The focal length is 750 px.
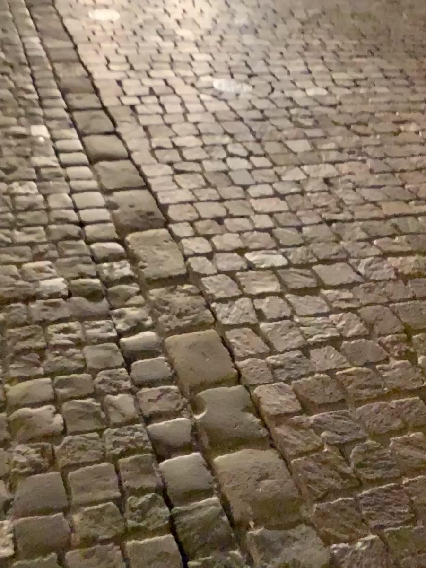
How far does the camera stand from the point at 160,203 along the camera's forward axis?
246 cm

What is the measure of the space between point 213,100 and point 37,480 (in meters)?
2.10

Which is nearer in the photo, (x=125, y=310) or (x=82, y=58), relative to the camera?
(x=125, y=310)

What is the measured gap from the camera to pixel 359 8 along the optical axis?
184 inches

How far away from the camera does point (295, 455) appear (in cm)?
164

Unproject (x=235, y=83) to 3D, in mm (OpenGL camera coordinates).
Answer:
(104, 925, -3409)

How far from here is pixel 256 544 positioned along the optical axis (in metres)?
1.46

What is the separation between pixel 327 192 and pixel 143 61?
4.60 ft

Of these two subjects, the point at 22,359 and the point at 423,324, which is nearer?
the point at 22,359

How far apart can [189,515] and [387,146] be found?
1927 mm

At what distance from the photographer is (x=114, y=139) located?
2820 millimetres

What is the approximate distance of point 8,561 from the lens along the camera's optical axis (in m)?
1.36

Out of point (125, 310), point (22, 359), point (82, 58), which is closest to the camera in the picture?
point (22, 359)

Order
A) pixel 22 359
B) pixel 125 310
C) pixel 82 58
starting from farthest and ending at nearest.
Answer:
pixel 82 58 > pixel 125 310 > pixel 22 359

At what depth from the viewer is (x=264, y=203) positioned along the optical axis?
2.51m

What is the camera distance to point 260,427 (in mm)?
1701

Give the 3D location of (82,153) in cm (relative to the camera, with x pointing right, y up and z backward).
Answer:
(-47, 47, -270)

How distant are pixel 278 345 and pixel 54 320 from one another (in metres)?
0.57

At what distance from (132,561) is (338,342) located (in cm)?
80

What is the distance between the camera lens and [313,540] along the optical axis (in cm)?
147

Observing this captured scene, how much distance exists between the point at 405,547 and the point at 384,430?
295 mm

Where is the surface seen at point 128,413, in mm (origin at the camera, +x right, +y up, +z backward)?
(-186, -284, -1702)
